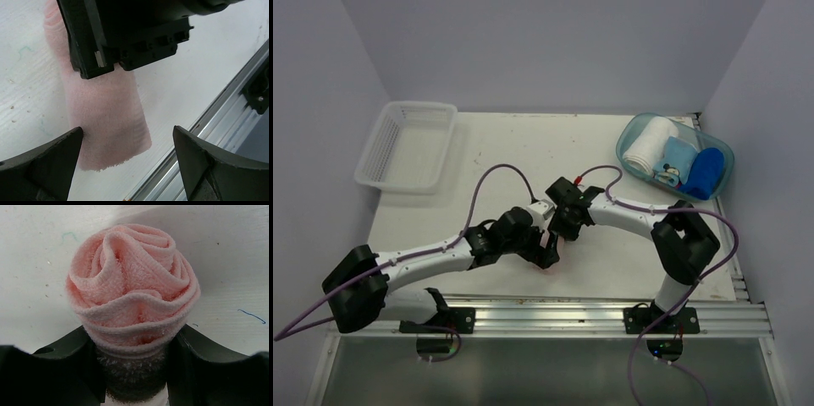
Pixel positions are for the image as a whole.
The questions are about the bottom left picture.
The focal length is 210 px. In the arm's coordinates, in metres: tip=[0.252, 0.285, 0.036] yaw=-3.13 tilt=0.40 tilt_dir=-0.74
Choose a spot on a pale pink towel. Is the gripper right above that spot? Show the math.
Pale pink towel: at (132, 277)
Going straight down, the gripper lands at: (147, 289)
Error right in the picture: about 0.010 m (as if seen from straight overhead; perspective puts the point's pixel left of the landing spot)
Error up in the picture: about 0.050 m
Picture right, in the arm's axes = (cos(yaw), sin(yaw)) = (cos(-3.13), sin(-3.13)) = (-1.000, -0.012)
Picture up, in the arm's axes = (-sin(yaw), cos(yaw)) = (0.012, -1.000)
Move = error right * picture right + error up * picture up = 0.010 * (-1.000, -0.012) + 0.050 * (0.012, -1.000) = (-0.009, -0.050) m
Target = tip + move = (0.252, 0.285) + (-0.009, -0.050) = (0.243, 0.235) m
Distance to move = sqrt((-0.009)^2 + (-0.050)^2) = 0.051 m
Lined up (within 0.02 m)? 0.051 >= 0.02, so no
